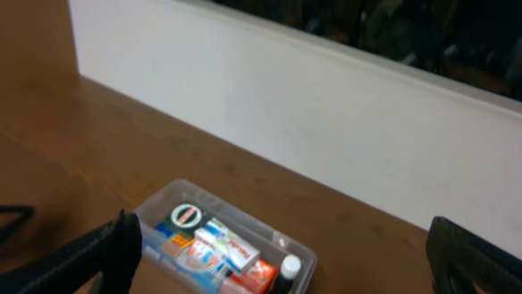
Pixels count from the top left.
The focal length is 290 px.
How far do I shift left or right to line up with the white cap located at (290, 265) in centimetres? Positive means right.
+1.0

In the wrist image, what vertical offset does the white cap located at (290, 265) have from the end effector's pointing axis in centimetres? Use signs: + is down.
+32.1

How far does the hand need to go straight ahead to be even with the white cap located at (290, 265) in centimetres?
26.4

